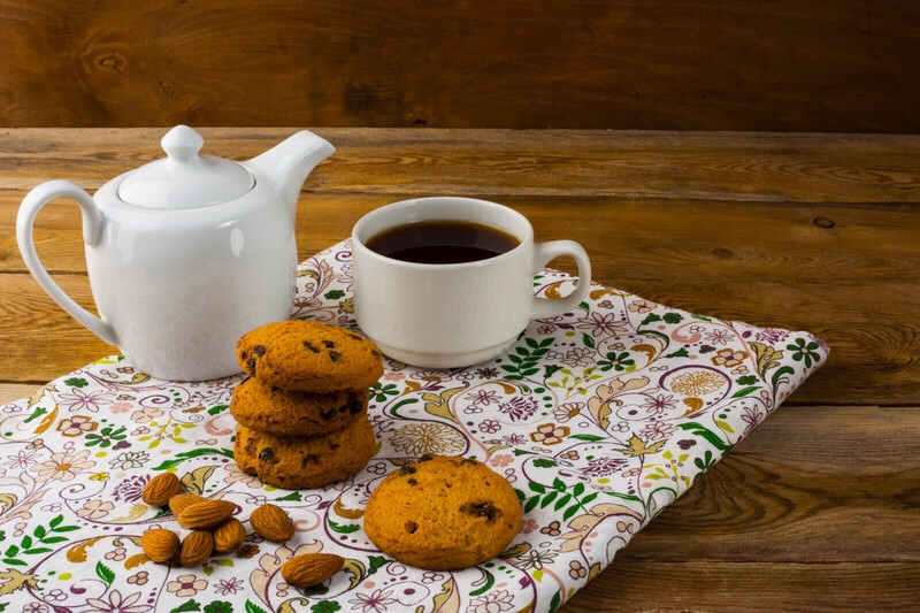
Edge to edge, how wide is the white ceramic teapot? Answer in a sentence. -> In reality, the white ceramic teapot is 15.4 cm wide.
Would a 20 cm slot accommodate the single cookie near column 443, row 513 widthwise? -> Yes.
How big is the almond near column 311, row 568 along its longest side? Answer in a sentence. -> In real life, the almond near column 311, row 568 is about 2.6 cm long.
